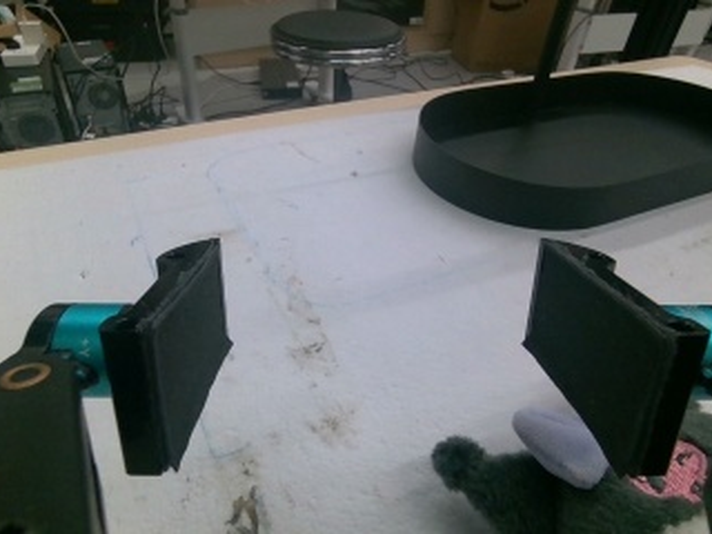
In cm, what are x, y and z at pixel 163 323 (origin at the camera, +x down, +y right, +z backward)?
(0.9, -3.0, -7.4)

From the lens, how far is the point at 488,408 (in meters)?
0.19

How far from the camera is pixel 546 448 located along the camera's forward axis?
13.5 cm

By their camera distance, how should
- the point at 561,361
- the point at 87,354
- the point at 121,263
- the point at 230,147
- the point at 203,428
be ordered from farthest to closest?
1. the point at 230,147
2. the point at 121,263
3. the point at 203,428
4. the point at 561,361
5. the point at 87,354

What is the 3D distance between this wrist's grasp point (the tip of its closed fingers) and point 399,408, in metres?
0.09

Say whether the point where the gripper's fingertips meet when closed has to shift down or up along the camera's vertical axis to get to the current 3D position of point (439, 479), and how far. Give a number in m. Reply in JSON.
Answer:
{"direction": "down", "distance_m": 0.067}

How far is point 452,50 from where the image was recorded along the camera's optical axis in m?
2.66

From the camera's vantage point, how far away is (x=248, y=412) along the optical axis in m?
0.18

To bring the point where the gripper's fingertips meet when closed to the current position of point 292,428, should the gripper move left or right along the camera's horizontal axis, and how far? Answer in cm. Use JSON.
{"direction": "left", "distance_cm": 2.9}

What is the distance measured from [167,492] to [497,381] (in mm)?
133

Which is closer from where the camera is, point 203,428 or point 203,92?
point 203,428

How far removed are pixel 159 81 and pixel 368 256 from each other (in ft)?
6.72

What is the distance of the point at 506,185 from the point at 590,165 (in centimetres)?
12.7

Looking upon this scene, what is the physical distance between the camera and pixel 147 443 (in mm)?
75

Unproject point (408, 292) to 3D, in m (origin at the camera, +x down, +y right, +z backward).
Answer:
(0.013, 0.026, -0.244)

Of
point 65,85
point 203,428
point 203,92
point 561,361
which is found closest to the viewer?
point 561,361

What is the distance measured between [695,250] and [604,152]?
12.7 cm

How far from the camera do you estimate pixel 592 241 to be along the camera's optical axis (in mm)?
290

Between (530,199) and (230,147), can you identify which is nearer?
(530,199)

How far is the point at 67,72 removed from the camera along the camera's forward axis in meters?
1.31

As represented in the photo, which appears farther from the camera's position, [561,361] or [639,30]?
[639,30]

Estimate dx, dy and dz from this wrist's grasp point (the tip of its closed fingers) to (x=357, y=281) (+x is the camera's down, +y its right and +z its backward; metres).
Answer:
(0.000, -0.005, -0.134)

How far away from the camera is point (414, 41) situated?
2637 mm

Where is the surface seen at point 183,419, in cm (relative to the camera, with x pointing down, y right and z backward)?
(2.7, -3.0, -8.3)

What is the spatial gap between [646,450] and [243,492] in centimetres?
12.7

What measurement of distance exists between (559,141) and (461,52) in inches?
96.76

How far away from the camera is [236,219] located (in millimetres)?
285
